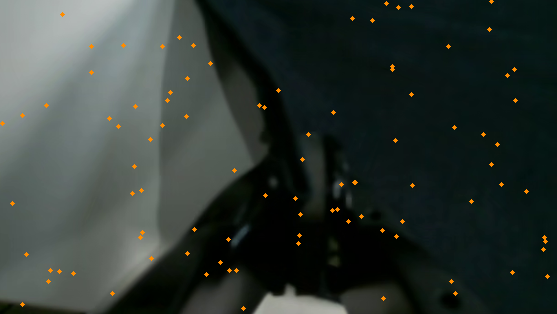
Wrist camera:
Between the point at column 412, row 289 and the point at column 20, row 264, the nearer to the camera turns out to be the point at column 412, row 289.
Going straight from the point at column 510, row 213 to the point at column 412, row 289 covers 5.5 inches.
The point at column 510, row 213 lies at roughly 6.8 inches from the camera.
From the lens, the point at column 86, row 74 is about 6.9 inches away.
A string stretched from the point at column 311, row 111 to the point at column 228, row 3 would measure 2.6 inches.
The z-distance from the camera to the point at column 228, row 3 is 7.1 inches.
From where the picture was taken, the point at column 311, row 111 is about 6.6 inches away.
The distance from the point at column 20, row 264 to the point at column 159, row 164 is 2.7 inches.
